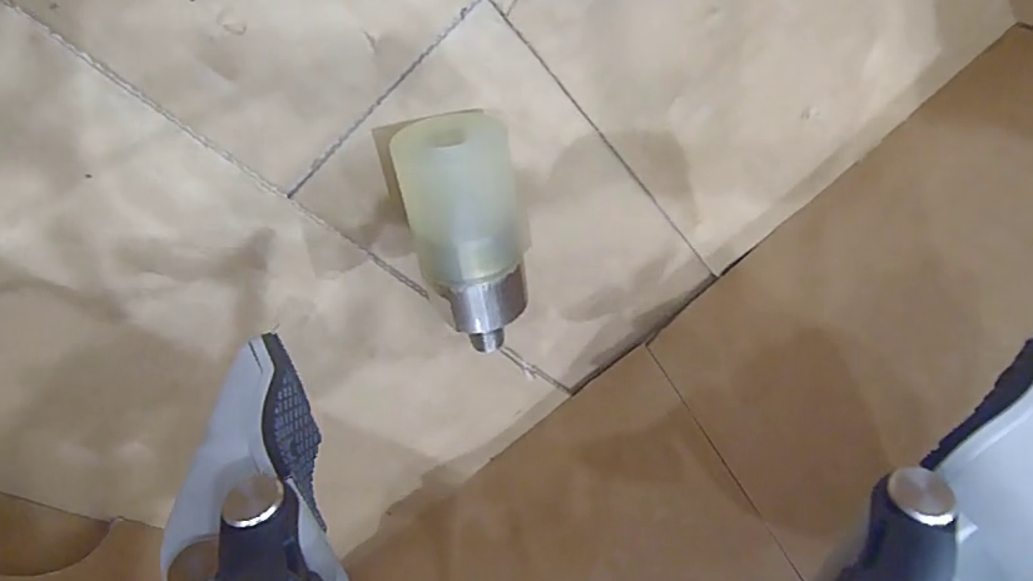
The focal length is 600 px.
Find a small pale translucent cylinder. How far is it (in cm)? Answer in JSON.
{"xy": [458, 202], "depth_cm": 12.7}
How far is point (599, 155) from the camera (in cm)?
15.5
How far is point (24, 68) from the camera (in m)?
0.10
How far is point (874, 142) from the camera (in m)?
0.18
